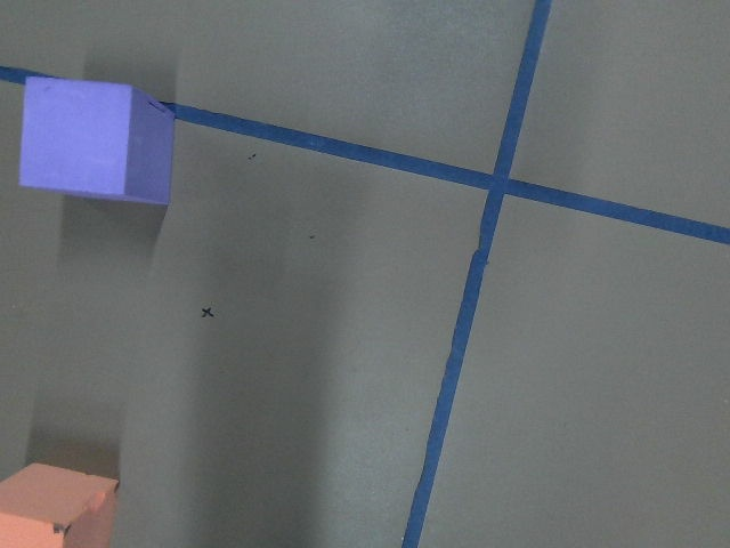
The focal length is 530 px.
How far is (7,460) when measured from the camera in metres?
0.35

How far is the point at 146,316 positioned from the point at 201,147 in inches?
4.59

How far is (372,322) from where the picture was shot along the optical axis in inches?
13.58

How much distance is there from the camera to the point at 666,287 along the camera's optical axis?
339 millimetres

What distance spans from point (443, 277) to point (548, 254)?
0.227ft

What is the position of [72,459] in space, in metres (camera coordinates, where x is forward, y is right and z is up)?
(0.354, -0.198, -0.126)

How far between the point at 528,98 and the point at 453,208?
8.4 cm

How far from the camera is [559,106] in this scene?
1.103 feet

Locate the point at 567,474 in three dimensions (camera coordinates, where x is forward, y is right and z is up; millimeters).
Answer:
(346, 132, -133)

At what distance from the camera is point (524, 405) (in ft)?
1.13

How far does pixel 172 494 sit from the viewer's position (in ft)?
1.16

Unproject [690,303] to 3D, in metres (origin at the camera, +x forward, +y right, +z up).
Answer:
(0.340, 0.209, -0.020)

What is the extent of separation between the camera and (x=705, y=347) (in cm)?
34.1

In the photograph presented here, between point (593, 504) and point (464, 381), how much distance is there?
0.385ft

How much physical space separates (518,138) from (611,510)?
0.25 meters

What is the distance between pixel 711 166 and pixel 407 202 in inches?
7.66

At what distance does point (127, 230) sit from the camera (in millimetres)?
346

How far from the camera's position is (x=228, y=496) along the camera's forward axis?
35.2 centimetres
